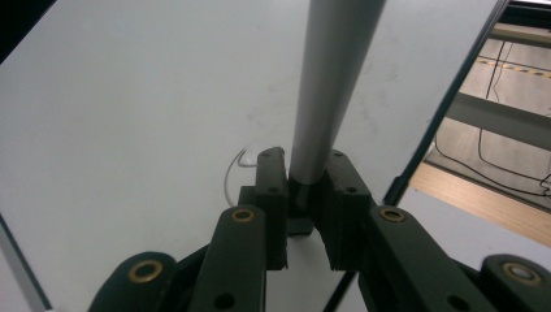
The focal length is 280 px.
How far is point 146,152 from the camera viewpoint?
17.1 cm

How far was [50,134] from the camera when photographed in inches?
8.46

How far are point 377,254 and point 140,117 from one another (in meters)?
0.171

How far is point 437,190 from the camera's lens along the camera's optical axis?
1.146ft

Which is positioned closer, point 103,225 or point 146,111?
point 103,225

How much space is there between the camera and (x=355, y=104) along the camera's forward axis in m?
0.136

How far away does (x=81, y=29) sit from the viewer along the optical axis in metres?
0.262

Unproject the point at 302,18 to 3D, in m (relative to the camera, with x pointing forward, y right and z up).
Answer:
(0.168, 0.016, 0.082)

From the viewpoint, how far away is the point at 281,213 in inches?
3.10

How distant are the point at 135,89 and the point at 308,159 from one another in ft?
0.546

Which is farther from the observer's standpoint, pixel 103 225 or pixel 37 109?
pixel 37 109

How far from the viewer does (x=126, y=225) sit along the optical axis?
154mm

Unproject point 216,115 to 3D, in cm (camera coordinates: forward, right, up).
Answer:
(16.3, -3.4, 2.3)

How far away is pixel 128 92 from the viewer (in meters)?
0.201

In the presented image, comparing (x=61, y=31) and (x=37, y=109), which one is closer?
(x=37, y=109)

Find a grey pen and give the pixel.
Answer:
(332, 83)

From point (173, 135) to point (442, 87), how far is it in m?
0.143

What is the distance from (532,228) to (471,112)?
1.378 meters
